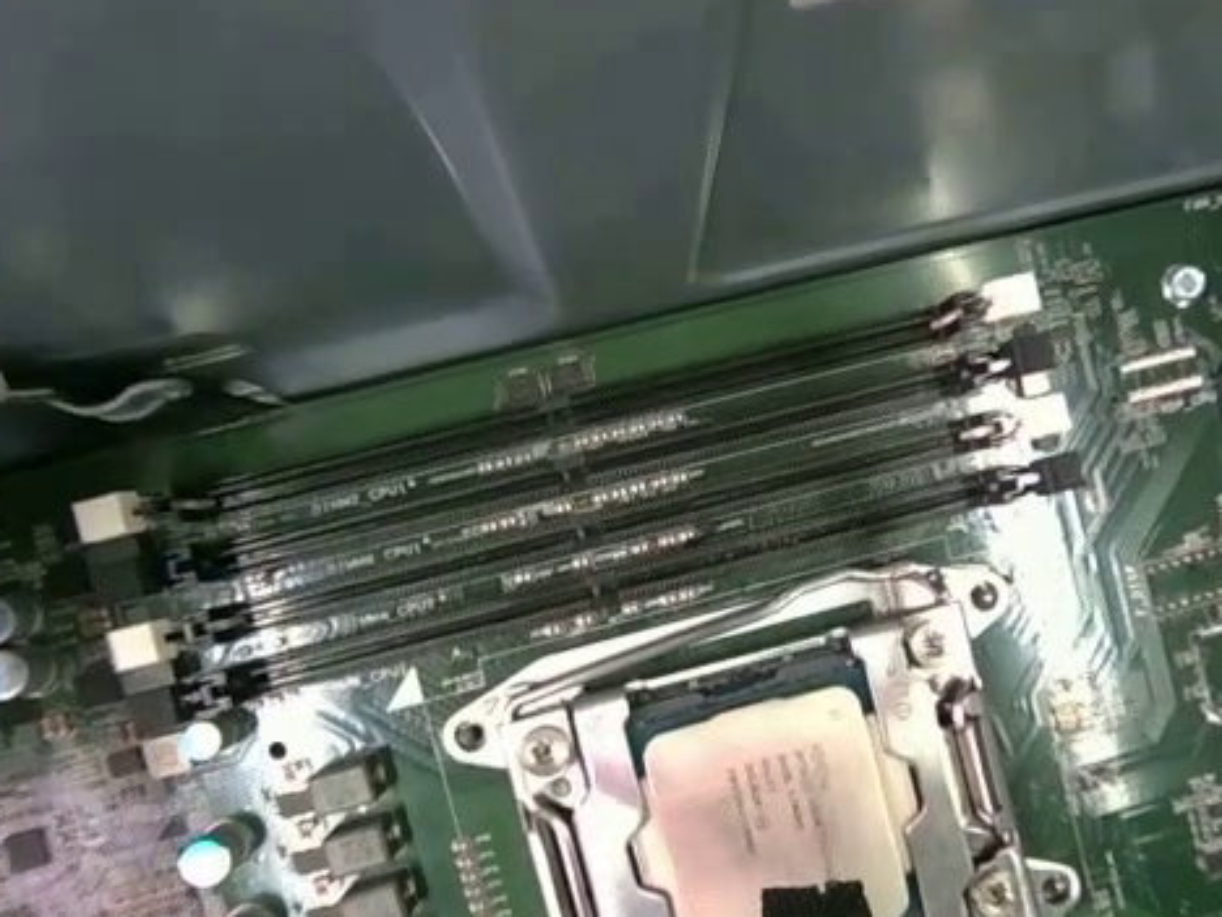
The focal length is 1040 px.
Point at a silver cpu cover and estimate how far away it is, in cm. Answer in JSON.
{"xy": [857, 779], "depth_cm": 17.9}
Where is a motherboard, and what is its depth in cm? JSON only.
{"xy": [1003, 583], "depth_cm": 18.9}
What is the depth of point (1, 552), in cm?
17.1
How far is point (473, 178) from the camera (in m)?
0.11
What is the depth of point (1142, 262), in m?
0.19
